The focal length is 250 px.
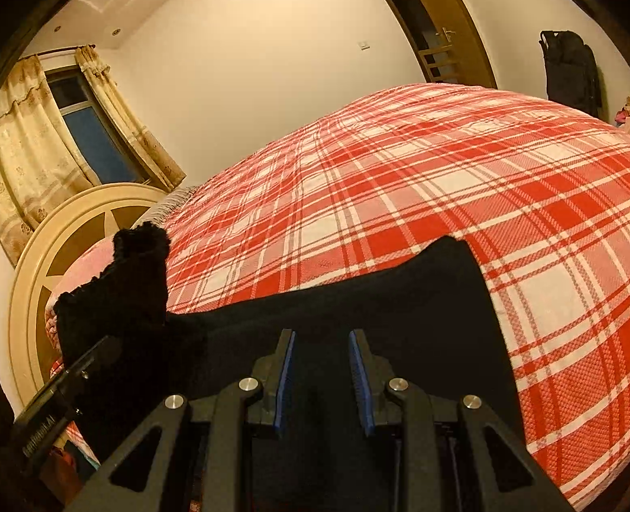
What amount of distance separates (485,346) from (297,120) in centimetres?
218.8

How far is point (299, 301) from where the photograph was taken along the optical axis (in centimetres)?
20.2

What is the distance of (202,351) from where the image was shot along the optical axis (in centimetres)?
19.5

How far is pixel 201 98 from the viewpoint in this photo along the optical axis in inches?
65.08

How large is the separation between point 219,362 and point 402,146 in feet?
1.34

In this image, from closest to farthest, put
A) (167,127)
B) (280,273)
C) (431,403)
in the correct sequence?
(431,403) → (280,273) → (167,127)

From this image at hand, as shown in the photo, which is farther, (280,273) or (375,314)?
(280,273)

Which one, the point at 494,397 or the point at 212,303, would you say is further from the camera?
the point at 212,303

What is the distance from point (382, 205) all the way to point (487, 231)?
122mm

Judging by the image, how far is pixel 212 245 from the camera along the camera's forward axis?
46.0 centimetres

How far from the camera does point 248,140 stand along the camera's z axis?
1.90 meters

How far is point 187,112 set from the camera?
1670mm

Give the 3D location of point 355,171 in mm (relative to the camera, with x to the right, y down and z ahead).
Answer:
(64, -136, 380)

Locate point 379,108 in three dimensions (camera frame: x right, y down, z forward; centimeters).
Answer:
(22.3, -52.7, 75.5)

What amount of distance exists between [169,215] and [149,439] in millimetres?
1352

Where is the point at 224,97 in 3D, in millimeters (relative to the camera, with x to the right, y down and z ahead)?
(-765, -1354, 1695)

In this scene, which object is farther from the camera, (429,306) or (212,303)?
(212,303)

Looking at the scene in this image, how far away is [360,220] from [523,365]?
0.21 metres

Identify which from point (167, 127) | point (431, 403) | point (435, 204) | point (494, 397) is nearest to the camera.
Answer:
point (431, 403)

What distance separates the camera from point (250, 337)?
0.625ft

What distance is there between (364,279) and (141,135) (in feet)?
7.09

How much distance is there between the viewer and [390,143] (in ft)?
1.36

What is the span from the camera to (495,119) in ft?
1.08
